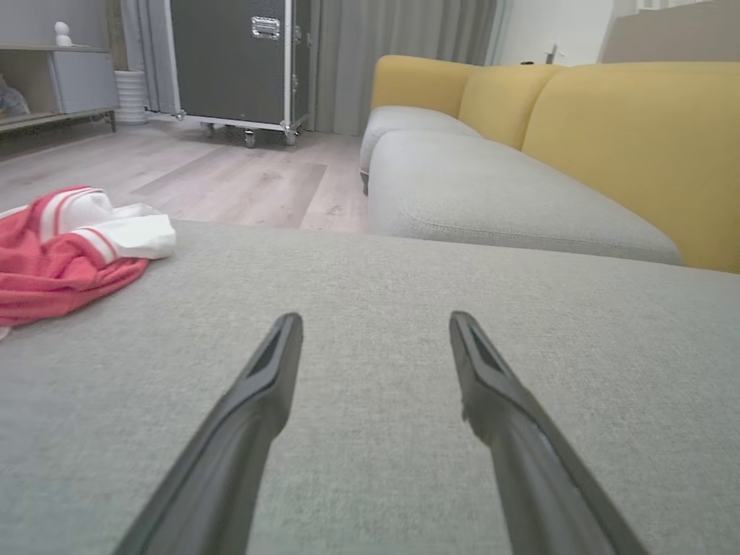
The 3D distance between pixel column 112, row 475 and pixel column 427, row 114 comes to 2.430 meters.
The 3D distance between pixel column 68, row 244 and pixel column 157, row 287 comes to 0.067 meters.
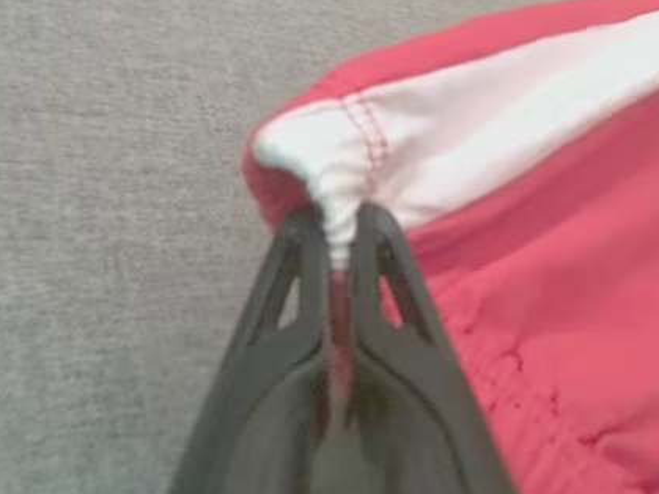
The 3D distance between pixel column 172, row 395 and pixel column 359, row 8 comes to 0.145 meters.
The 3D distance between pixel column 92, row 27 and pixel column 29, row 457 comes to 0.097 meters.
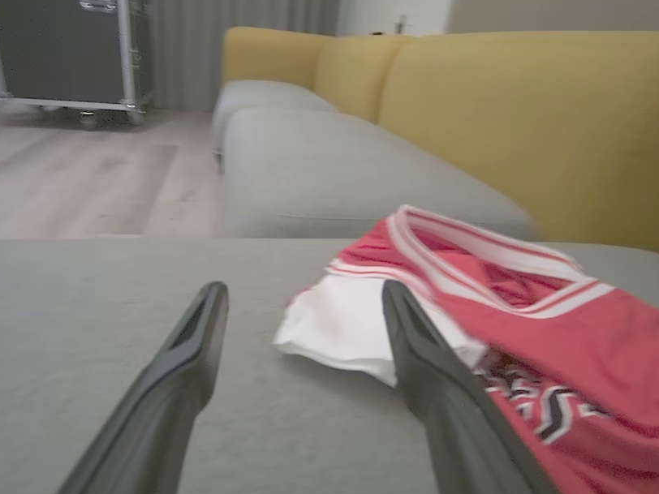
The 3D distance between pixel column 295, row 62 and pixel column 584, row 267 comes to 2.554 meters.
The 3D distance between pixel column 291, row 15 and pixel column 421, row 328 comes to 3.772 meters.
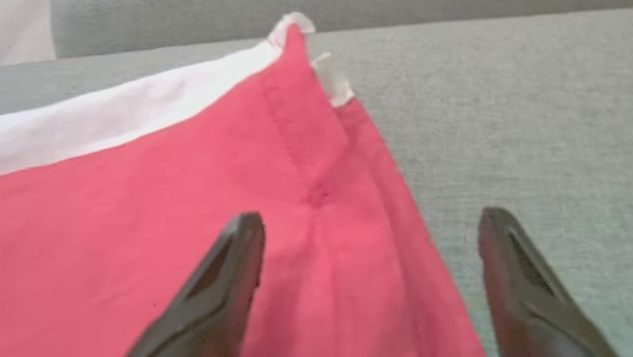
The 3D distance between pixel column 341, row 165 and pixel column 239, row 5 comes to 0.304 meters.
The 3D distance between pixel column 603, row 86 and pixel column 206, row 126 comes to 0.139 meters.
